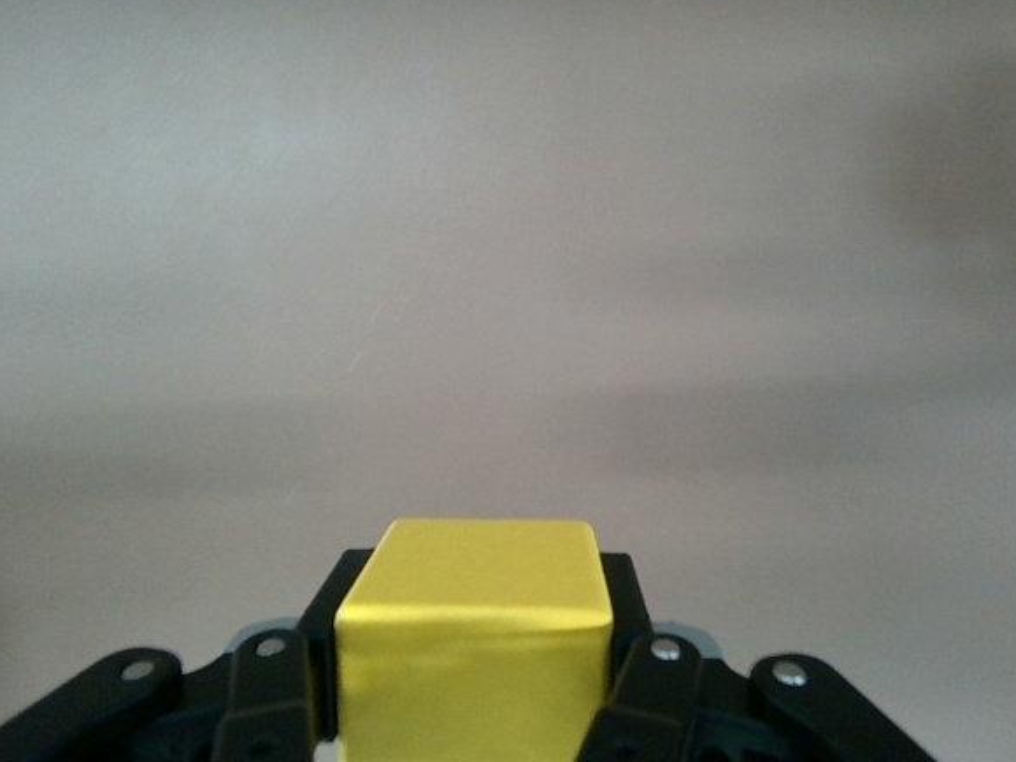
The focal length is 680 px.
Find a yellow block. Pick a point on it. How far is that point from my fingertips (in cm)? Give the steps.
Where the fingertips would meet: at (491, 590), depth ~ 16.4 cm
Yellow block: at (474, 622), depth ~ 11.6 cm
Forward = object depth - fingertip depth = 11.6 - 16.4 = -4.8 cm
Right of the fingertips ~ 0.0 cm
Down from the fingertips ~ -1.2 cm
Straight-line distance = sqrt(forward**2 + right**2 + down**2) = sqrt((-4.8)**2 + 0.0**2 + (-1.2)**2) = 4.9 cm
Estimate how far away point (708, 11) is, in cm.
37.2
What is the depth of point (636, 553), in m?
0.45
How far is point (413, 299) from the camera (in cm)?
41.1
